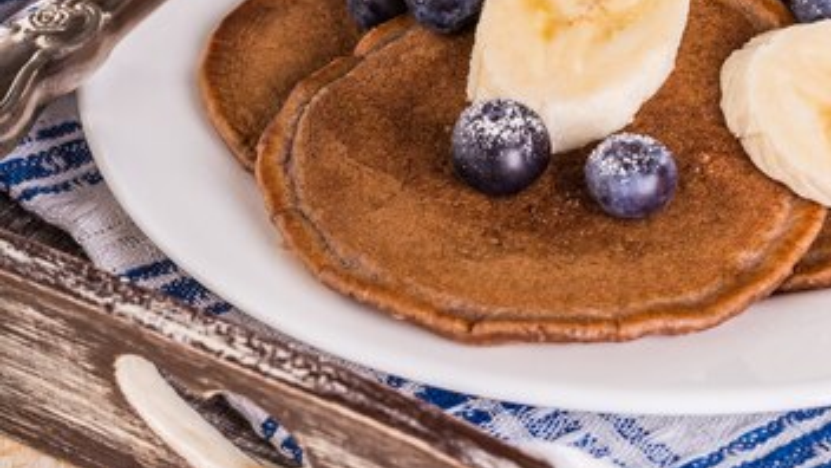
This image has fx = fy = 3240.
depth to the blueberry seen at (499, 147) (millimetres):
470
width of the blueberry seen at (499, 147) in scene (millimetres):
14
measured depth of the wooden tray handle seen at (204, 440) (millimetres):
476
